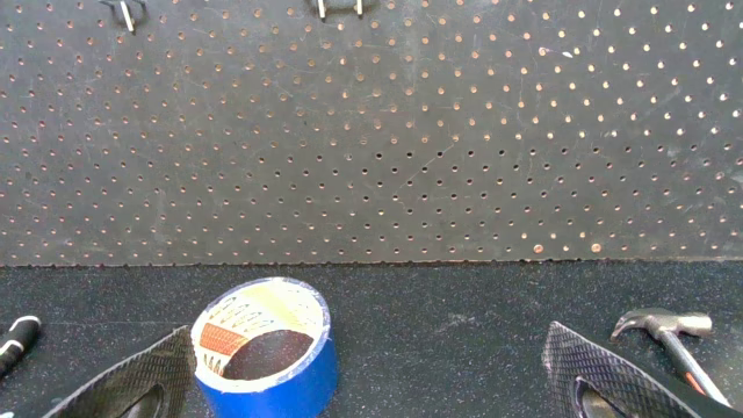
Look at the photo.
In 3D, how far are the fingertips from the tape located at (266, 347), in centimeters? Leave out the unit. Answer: 21.5
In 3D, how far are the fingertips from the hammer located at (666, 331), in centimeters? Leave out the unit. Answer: 26.6
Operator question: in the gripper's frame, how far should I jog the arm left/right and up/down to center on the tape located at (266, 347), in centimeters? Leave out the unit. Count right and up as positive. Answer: -8.0, -15.2
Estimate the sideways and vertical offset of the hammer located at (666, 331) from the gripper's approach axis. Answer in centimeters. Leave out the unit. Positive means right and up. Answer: 20.3, -12.2
